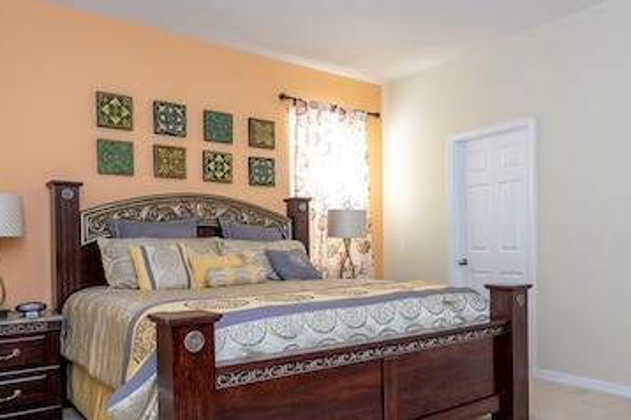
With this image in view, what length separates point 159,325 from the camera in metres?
1.79

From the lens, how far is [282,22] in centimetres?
423

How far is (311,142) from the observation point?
516 cm

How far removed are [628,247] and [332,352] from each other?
2563mm

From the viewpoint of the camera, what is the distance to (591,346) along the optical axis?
3829 mm

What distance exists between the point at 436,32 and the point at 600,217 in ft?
6.16

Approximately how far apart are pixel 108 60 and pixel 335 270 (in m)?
2.61

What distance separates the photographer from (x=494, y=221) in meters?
4.67

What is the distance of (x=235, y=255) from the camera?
377 centimetres

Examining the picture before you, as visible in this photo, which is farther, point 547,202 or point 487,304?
point 547,202

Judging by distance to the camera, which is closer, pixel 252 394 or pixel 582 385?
pixel 252 394

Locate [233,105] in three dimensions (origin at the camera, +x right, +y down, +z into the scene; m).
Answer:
(-0.68, -0.86, 4.71)

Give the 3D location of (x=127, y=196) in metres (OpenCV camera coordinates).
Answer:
(-1.39, -0.08, 4.12)

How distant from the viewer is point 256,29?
4.35 meters

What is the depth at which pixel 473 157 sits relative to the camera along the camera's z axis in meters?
4.89

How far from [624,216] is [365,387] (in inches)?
97.3

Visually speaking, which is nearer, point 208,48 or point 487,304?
point 487,304

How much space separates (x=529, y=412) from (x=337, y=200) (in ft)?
8.90

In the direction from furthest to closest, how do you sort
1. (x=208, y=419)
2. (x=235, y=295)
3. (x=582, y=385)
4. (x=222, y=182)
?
(x=222, y=182), (x=582, y=385), (x=235, y=295), (x=208, y=419)

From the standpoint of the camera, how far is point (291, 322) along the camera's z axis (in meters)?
2.19

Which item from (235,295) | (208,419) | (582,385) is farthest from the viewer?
(582,385)

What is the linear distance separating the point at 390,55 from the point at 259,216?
1.82m

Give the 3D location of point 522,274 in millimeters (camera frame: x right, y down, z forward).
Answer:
(1698, 536, 4403)
